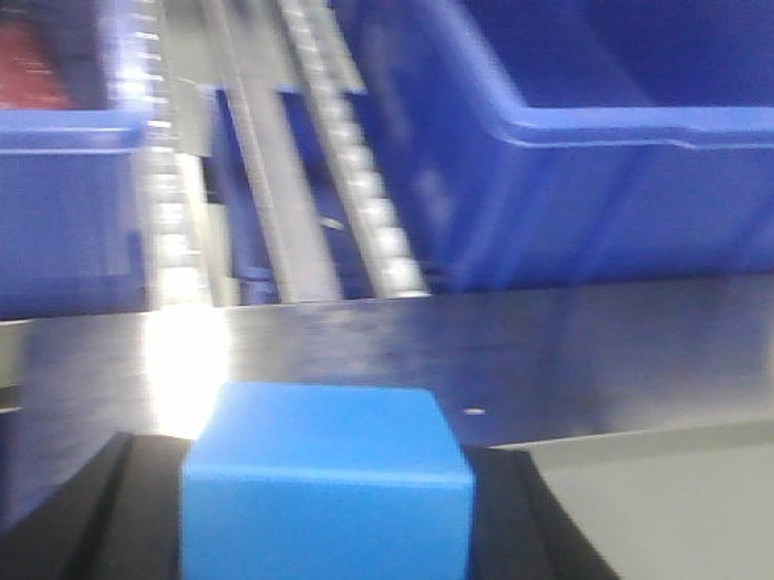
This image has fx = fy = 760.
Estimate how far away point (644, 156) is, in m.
0.47
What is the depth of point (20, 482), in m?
0.38
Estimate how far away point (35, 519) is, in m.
0.10
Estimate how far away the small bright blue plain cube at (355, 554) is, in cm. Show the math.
Physical size ≈ 3.5 cm
Opposite edges: (182, 550), (465, 557)
Size in the image = sqrt((465 - 182)^2 + (557 - 550)^2) = 283 px
Depth = focal length * physical size / size in the image = 760 * 3.5 / 283 = 9.4 cm
